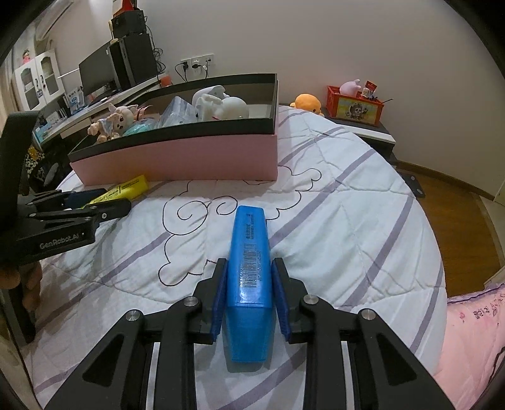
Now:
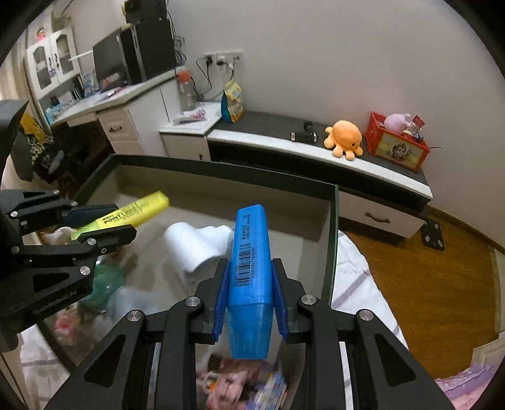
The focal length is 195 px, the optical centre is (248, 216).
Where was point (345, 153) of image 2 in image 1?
hidden
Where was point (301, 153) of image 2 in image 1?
hidden
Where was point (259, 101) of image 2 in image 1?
hidden
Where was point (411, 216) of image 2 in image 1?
hidden
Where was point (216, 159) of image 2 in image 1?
hidden
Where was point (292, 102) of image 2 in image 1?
hidden
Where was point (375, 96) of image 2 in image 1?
[328, 72]
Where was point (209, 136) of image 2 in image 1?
hidden
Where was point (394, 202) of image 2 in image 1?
hidden
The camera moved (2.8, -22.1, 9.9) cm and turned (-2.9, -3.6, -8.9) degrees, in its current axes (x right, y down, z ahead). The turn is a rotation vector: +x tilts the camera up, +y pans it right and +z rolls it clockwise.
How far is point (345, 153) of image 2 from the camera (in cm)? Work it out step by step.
Same point in image 1: hidden, so can't triangulate
Depth by eye ~ 76.4 cm
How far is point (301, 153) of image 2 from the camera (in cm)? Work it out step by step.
Same point in image 1: hidden, so can't triangulate
Depth by eye ~ 77.2 cm
